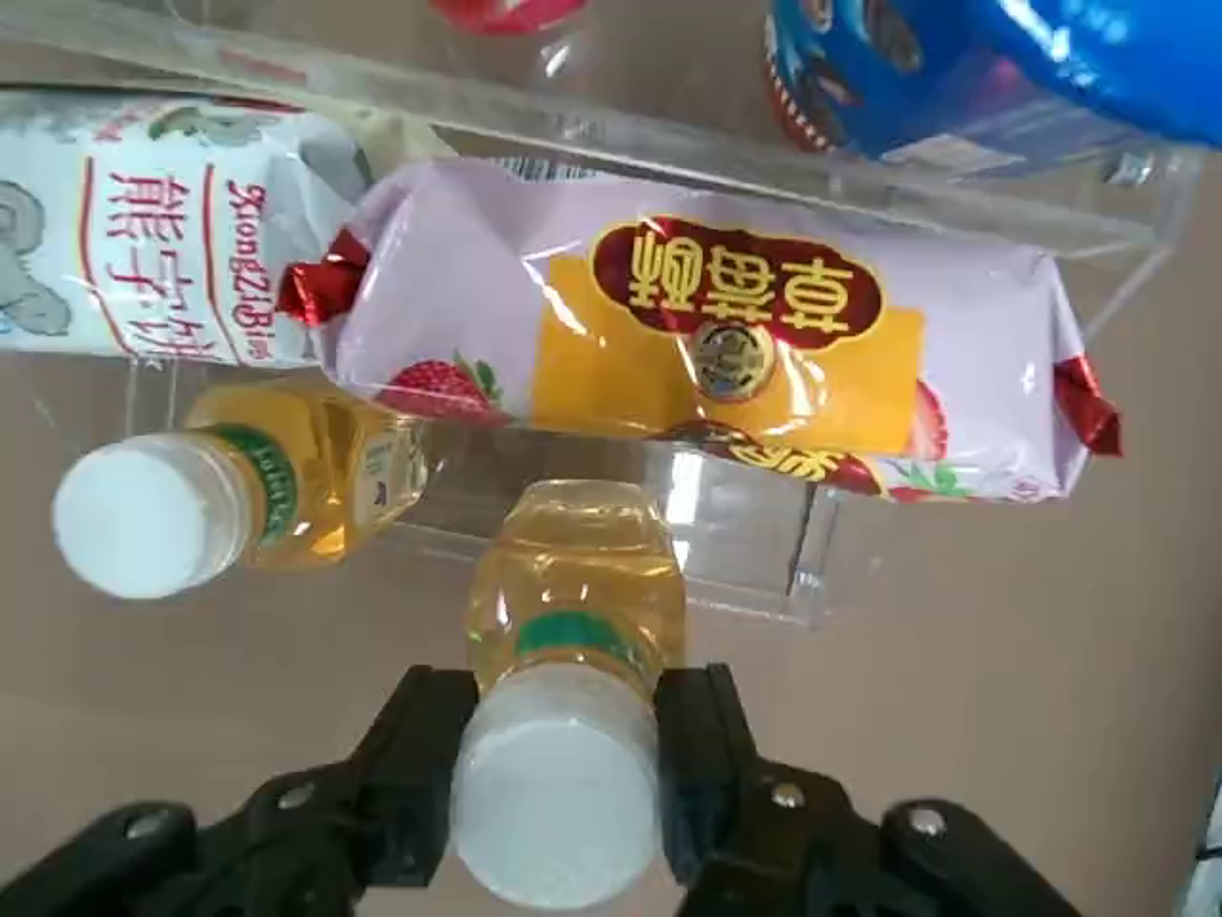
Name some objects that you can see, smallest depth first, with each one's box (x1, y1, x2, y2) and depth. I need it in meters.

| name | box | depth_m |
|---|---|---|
| blue plastic package | [766, 0, 1169, 176] | 0.094 |
| red object | [378, 359, 506, 424] | 0.155 |
| white snack package | [0, 90, 372, 367] | 0.158 |
| clear plastic container | [0, 0, 1201, 256] | 0.307 |
| clear plastic container | [0, 353, 903, 627] | 0.345 |

